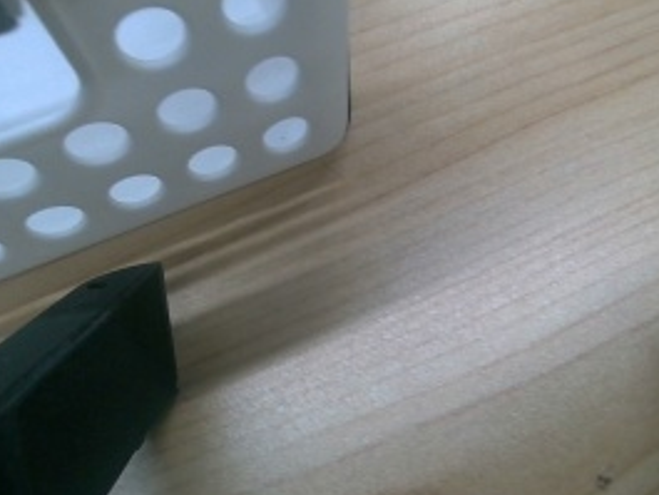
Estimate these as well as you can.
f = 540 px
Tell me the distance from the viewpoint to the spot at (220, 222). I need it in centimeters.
11.3 cm.
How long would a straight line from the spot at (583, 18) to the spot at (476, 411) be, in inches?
4.0 in.
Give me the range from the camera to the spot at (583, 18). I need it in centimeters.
13.1 cm.
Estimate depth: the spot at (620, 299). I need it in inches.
3.9 in.
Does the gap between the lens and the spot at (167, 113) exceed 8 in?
No.
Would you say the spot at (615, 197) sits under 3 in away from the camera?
No.
